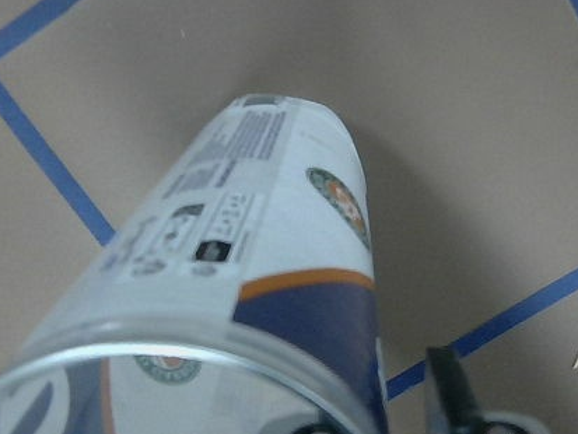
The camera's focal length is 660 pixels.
Operator: At what distance from the camera does the spot at (519, 270) appear?
Robot: 309 millimetres
Operator: How far does the camera sit from the spot at (540, 32)?
Robot: 284 millimetres
Operator: I'd like the distance from the camera to the spot at (308, 217).
Robot: 188 millimetres
Operator: Compute the depth of the spot at (500, 384) in camera coordinates.
Robot: 324 millimetres
Operator: Could you tell me how far apart the spot at (308, 217) and the spot at (540, 32) really are?
Robot: 165 millimetres
Operator: Distance of the spot at (486, 100) from camera < 500 millimetres?
Robot: yes
